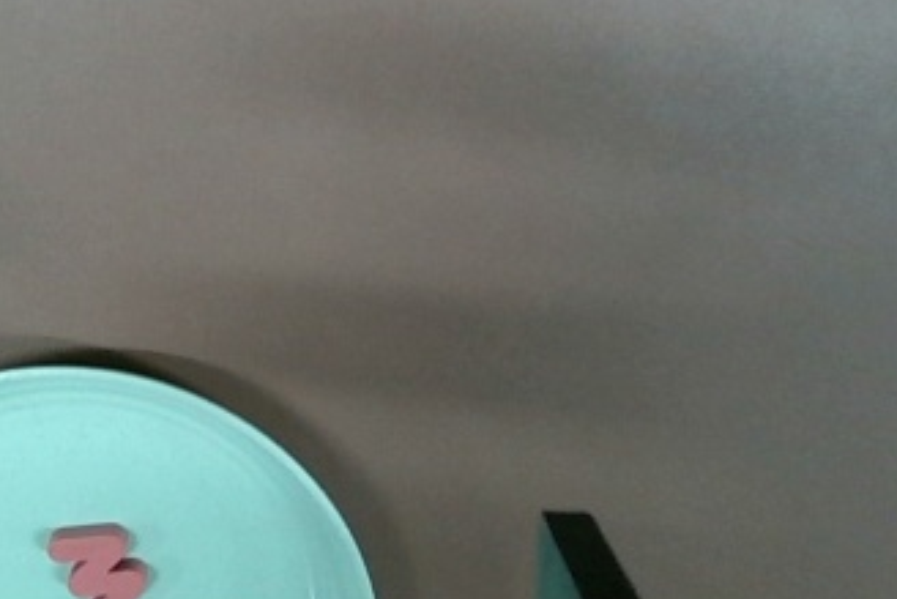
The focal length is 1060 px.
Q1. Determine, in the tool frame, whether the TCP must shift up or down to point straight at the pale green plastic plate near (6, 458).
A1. down

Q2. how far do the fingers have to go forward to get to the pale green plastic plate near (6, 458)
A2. 178 millimeters

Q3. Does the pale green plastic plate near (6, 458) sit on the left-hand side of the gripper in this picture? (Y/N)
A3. Y

